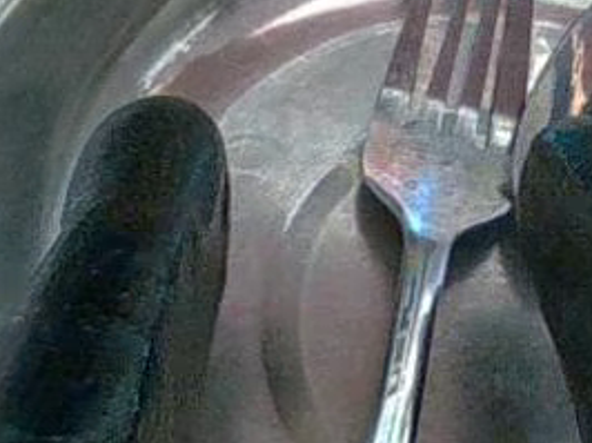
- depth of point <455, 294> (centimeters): 13.2
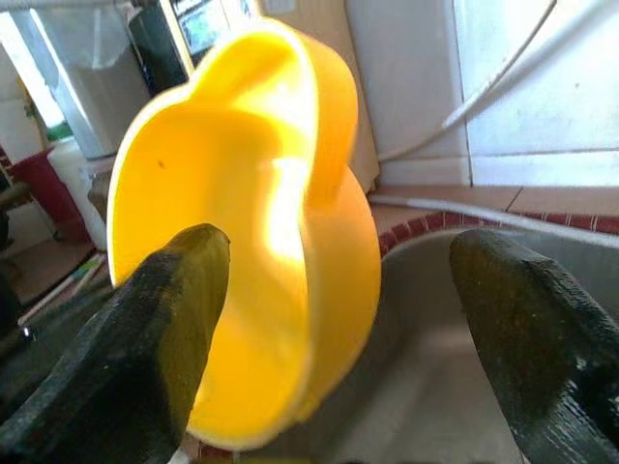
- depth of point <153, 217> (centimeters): 16.7
